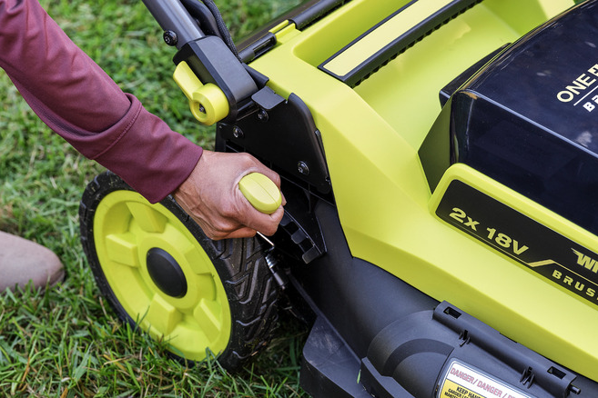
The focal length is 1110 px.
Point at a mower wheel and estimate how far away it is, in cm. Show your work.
Pixel: (176, 275)
Edges: (81, 203), (265, 343)
Apparent span = sqrt((265 - 81)^2 + (343 - 203)^2) = 231 px
Real span ≈ 25.2 cm
Distance = focal length * real span / apparent span = 1110 * 25.2 / 231 = 121.1 cm
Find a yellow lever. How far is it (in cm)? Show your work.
Pixel: (201, 95)
Edges: (177, 65), (221, 118)
Apparent span = sqrt((221 - 177)^2 + (118 - 65)^2) = 69 px
Real span ≈ 6.5 cm
Distance = focal length * real span / apparent span = 1110 * 6.5 / 69 = 104.6 cm
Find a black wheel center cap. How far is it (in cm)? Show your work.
Pixel: (166, 273)
Edges: (150, 249), (182, 296)
Apparent span = sqrt((182 - 150)^2 + (296 - 249)^2) = 57 px
Real span ≈ 6.2 cm
Distance = focal length * real span / apparent span = 1110 * 6.2 / 57 = 120.7 cm
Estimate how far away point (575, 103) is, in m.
1.009
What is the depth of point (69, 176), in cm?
156.3
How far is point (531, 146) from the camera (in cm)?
99.4
